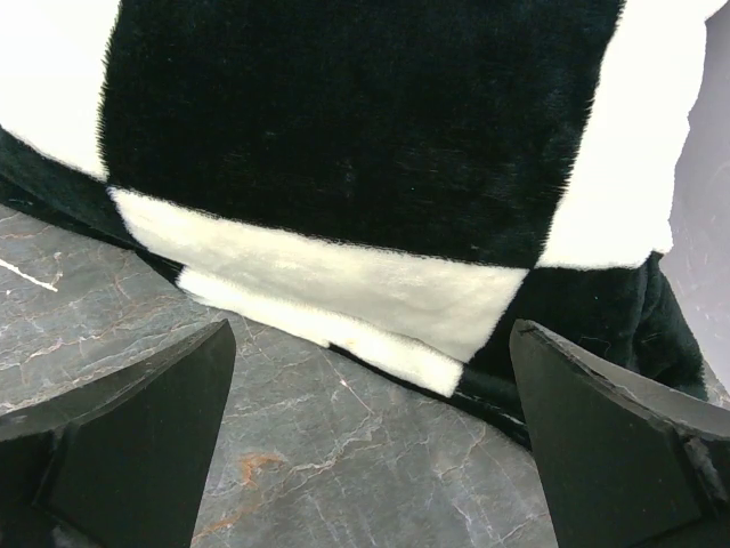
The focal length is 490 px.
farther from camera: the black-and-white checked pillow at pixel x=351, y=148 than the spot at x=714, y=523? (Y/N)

Y.

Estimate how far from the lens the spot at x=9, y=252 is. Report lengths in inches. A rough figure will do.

Roughly 10 inches from the viewpoint.

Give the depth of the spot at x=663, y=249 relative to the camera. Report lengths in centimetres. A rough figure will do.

Roughly 25 centimetres.

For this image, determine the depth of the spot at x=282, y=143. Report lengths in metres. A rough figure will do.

I'd say 0.17 metres.

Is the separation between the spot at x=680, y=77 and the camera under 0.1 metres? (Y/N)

N.

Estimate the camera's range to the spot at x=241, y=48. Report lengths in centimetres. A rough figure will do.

Roughly 16 centimetres from the viewpoint.

